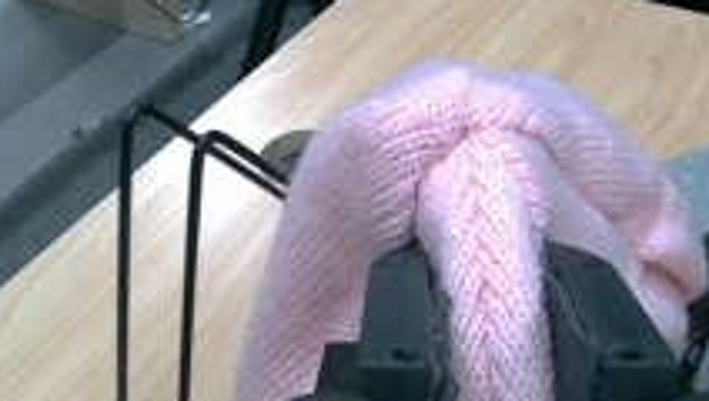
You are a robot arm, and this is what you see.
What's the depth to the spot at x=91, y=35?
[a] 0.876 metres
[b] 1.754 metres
[b] 1.754 metres
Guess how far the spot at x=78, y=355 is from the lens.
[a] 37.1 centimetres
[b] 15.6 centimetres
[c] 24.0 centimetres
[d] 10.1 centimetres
[a] 37.1 centimetres
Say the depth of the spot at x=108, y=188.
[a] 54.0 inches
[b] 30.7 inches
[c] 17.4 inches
[a] 54.0 inches
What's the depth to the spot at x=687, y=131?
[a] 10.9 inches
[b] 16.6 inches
[b] 16.6 inches
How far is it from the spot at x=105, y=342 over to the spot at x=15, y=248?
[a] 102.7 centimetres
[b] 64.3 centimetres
[a] 102.7 centimetres
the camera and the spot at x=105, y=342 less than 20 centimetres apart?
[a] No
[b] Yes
[a] No
